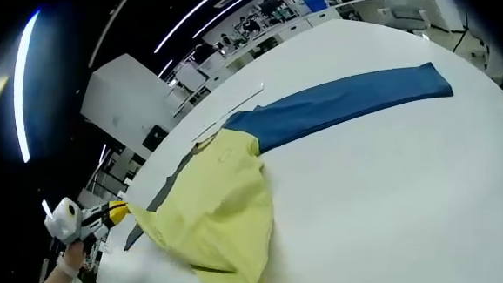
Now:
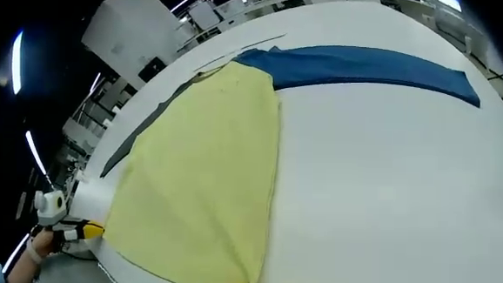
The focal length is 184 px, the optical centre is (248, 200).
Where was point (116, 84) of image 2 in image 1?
[123, 154]
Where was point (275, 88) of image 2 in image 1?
[261, 151]
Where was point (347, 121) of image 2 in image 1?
[329, 171]
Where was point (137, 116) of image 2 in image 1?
[149, 189]
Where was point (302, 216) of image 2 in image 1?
[301, 273]
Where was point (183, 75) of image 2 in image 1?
[183, 146]
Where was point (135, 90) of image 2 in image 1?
[143, 160]
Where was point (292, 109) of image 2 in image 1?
[280, 171]
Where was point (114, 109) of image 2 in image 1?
[126, 180]
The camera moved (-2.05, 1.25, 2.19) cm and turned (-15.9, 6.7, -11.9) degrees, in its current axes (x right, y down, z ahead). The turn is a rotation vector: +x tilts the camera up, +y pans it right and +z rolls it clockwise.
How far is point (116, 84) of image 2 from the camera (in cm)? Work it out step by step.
In image 1: (123, 154)
Lens distortion: too large to triangulate
Depth by eye ≈ 220.8 cm
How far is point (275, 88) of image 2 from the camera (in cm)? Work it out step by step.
In image 1: (261, 151)
Lens distortion: too large to triangulate
Depth by eye ≈ 20.2 cm
